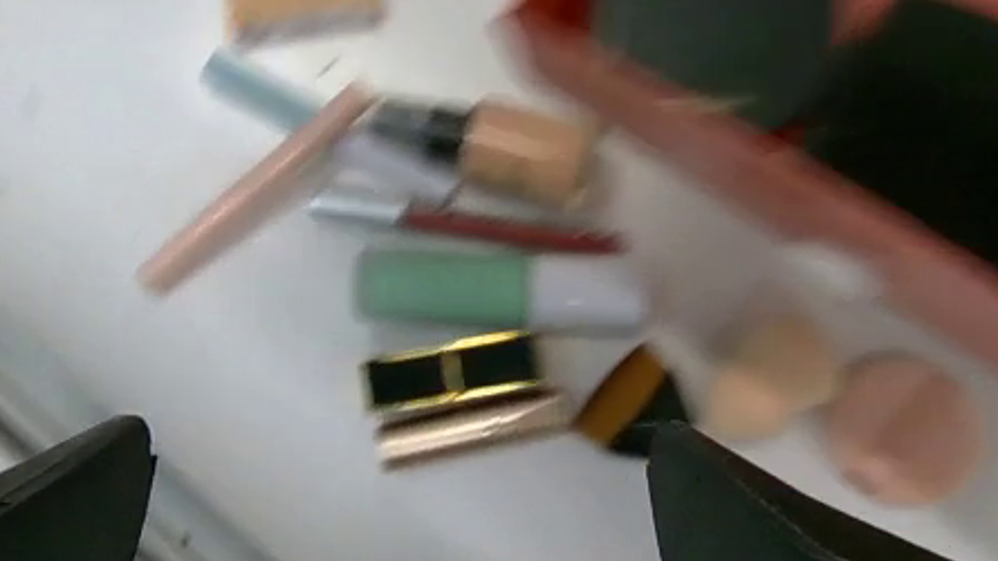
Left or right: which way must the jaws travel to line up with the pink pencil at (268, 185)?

left

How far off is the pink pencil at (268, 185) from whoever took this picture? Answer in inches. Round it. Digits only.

15

